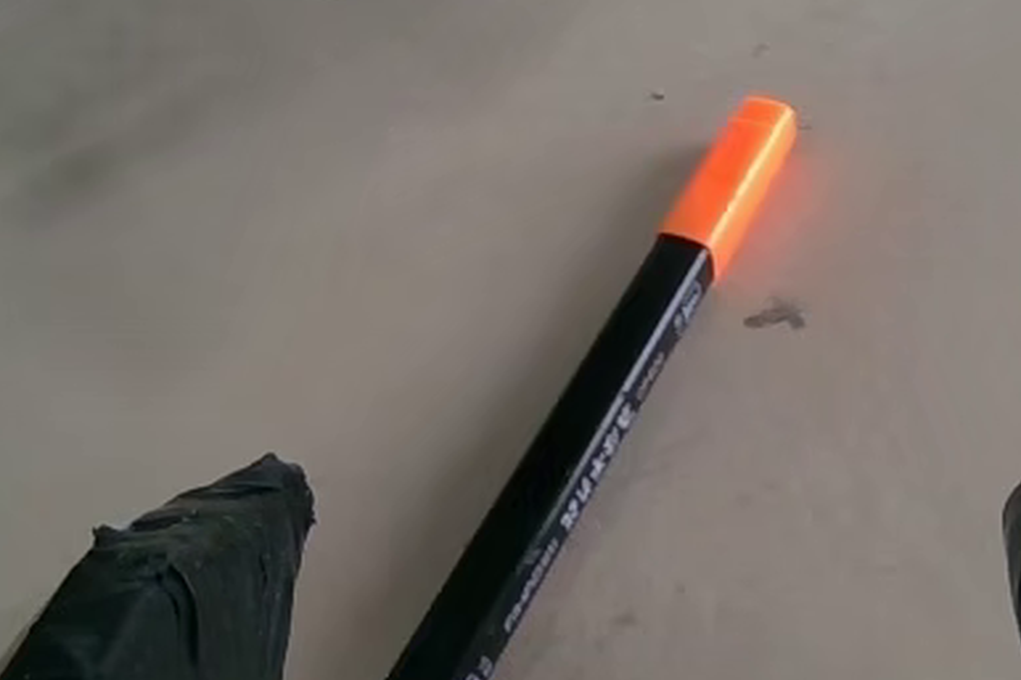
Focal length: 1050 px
Query: Turning the picture 90 degrees clockwise into portrait, which half would hold the orange cap @ (712, 212), the top or bottom?
Result: Bottom.
Query: If the orange cap @ (712, 212) were pushed sideways toward the image's middle, would it go right or left?
Result: Left.
